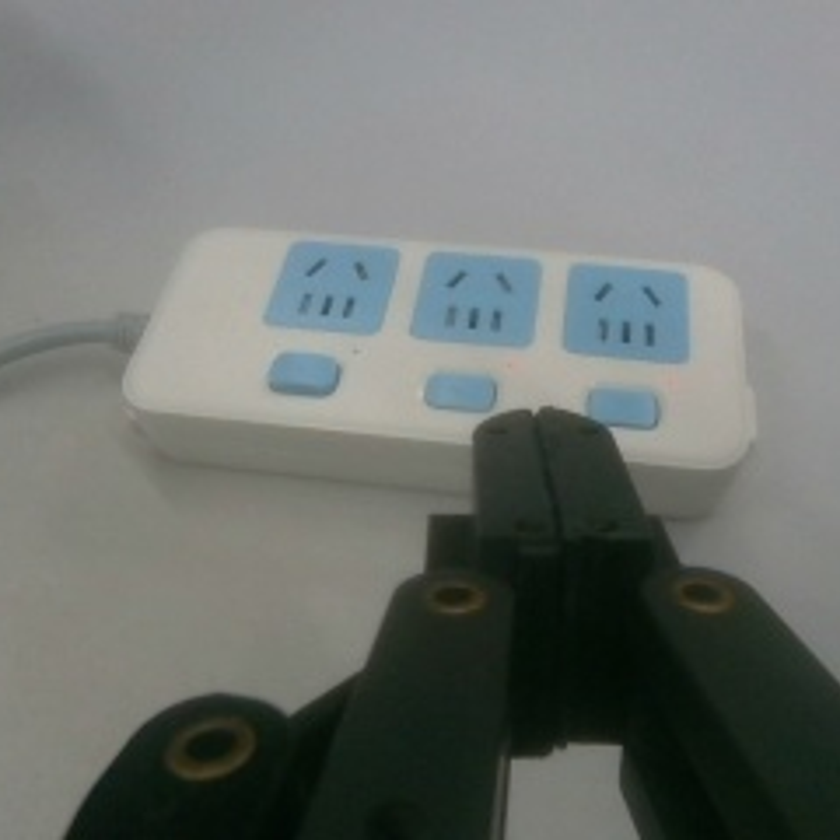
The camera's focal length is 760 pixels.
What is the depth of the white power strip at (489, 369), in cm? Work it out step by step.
Physical span ≈ 16.5 cm
Opposite edges: (147, 332), (749, 398)
Span in the image = √((749 - 147)² + (398 - 332)²) = 606 px
Depth = focal length × physical span / span in the image = 760 × 16.5 / 606 = 20.7 cm
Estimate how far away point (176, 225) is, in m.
0.28
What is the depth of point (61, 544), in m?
0.21
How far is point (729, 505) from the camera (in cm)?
21.2
